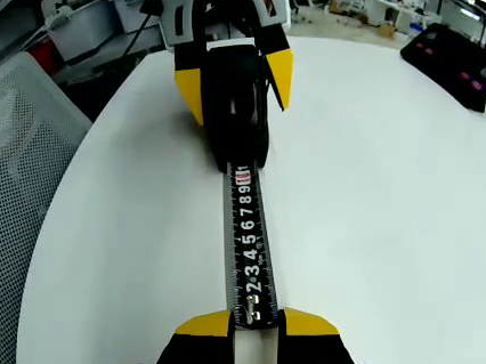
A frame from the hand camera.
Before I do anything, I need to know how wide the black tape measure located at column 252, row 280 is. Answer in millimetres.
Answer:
Probably around 21 millimetres.
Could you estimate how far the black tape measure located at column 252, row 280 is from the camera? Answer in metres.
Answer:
I'd estimate 0.126 metres.
